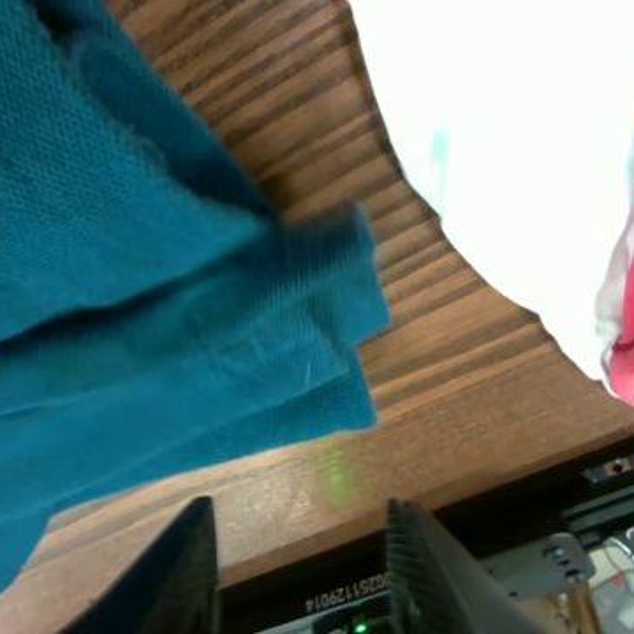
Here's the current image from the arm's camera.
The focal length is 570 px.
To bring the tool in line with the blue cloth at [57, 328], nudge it left.
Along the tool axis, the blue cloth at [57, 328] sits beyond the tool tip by 4.3 cm.
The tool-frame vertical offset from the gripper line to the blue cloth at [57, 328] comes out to 1.5 cm up.
